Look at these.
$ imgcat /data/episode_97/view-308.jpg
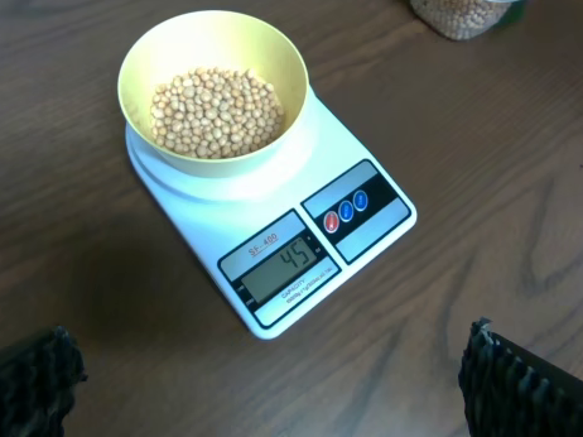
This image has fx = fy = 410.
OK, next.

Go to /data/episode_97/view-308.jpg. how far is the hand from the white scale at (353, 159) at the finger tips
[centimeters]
Approximately 23.7 centimeters.
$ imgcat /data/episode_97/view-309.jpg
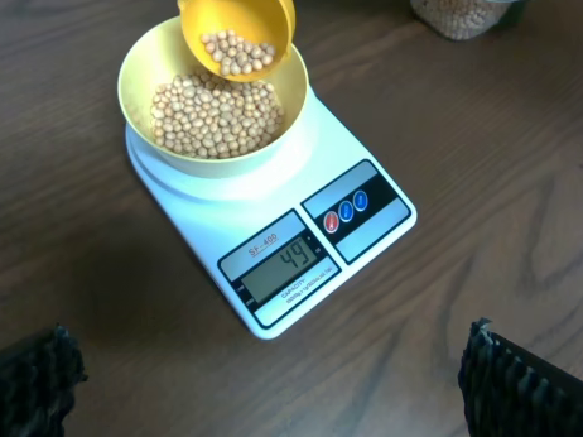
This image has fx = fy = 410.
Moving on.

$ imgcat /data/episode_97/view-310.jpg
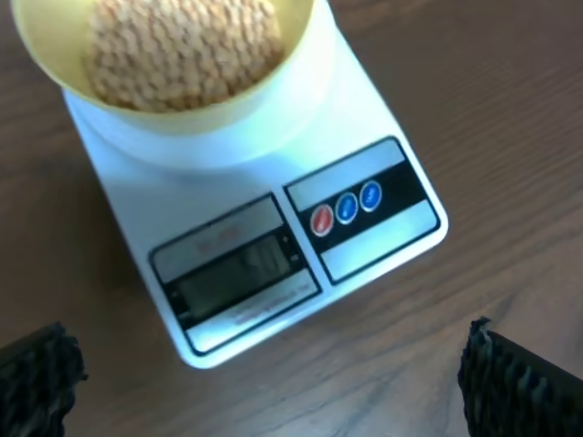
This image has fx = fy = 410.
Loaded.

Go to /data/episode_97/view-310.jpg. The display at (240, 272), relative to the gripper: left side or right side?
Pretty sure it's left.
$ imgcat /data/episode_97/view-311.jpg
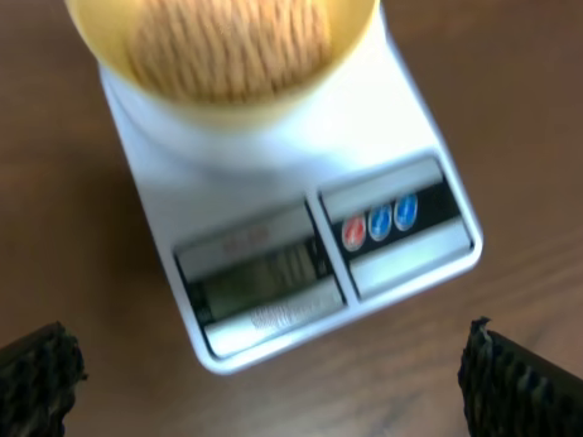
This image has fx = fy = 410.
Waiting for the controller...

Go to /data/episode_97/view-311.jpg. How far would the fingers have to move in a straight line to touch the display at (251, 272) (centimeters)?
I'd put it at 9.6 centimeters.
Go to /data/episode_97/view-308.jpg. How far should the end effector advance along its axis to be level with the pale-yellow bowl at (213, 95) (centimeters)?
22.8 centimeters ahead.
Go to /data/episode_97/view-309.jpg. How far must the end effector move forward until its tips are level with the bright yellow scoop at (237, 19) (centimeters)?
21.7 centimeters in the pointing direction.
